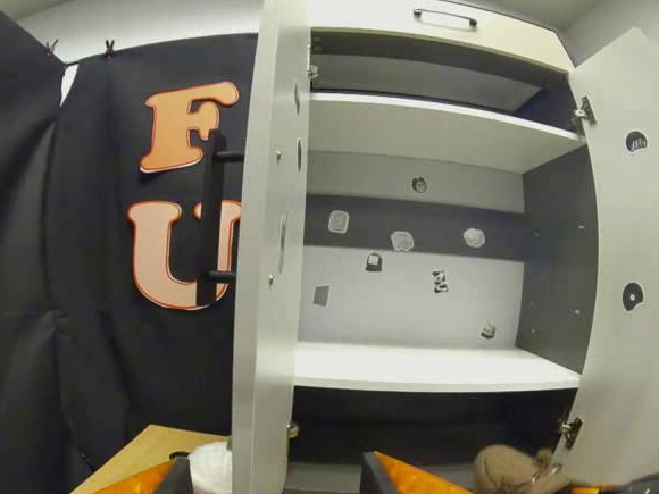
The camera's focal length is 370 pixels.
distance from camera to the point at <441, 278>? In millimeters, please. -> 792 millimeters
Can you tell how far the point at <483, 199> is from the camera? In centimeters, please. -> 82.1 centimeters
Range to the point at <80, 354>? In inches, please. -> 30.6 inches
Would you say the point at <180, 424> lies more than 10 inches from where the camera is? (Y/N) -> Y
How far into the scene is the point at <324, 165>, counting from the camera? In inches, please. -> 32.0 inches
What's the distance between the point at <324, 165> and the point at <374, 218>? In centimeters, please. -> 17.7 centimeters
